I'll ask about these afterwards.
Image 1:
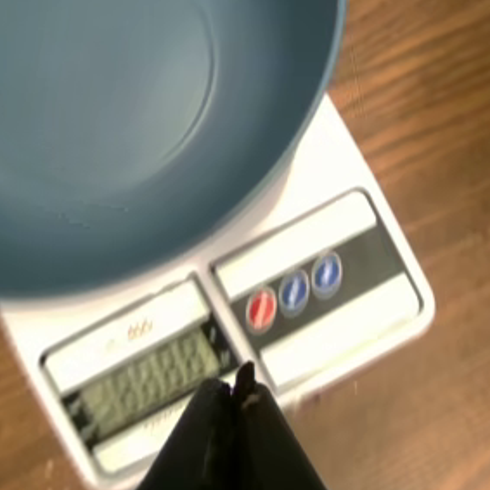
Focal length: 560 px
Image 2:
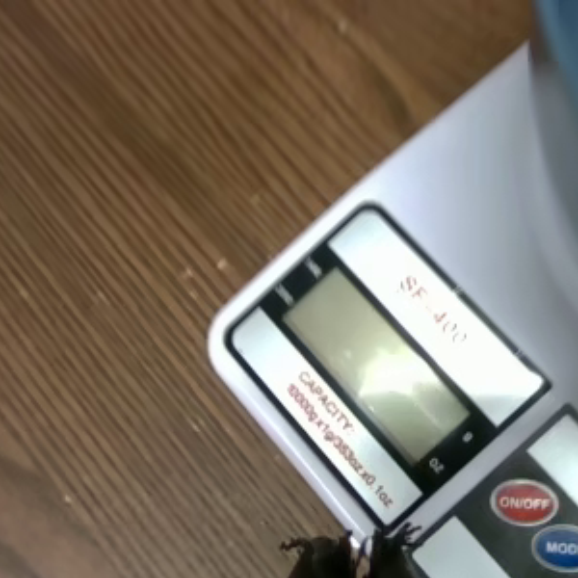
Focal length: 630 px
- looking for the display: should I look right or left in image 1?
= left
